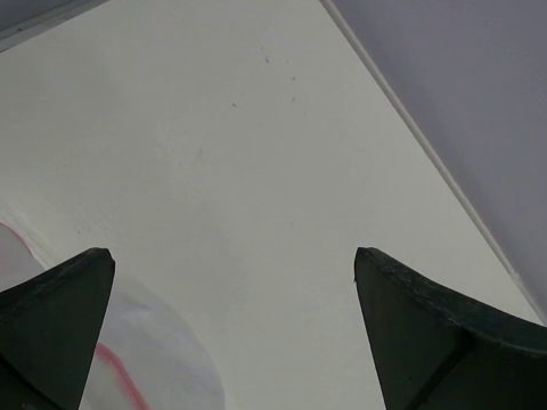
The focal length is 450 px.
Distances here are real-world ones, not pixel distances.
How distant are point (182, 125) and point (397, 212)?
0.927ft

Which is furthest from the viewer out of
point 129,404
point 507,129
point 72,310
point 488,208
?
point 488,208

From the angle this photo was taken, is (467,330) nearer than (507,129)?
Yes

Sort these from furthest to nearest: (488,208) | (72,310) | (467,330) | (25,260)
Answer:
(488,208), (25,260), (72,310), (467,330)

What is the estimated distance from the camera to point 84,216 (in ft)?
1.14

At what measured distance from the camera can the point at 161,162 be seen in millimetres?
395

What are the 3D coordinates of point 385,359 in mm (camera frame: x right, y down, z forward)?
(30, 42, 122)

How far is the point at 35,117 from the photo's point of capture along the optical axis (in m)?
0.34

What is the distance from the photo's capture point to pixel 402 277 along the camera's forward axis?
4.49 inches

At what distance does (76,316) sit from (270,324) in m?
0.32

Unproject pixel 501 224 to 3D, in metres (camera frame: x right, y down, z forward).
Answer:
(0.319, 0.028, 0.638)

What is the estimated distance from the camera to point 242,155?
0.44 meters

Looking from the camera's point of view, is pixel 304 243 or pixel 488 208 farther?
pixel 488 208

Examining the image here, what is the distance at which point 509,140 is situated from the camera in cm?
55.7

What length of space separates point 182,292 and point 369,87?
0.36 m

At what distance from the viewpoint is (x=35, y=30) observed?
363 millimetres

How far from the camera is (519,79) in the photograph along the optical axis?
0.51 meters

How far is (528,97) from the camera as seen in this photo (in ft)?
1.68

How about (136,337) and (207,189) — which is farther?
(207,189)

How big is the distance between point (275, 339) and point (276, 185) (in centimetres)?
15.3

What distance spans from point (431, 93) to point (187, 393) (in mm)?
463

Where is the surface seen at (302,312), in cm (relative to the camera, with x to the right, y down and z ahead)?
(2.8, 10.6, 44.2)

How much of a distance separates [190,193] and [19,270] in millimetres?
154
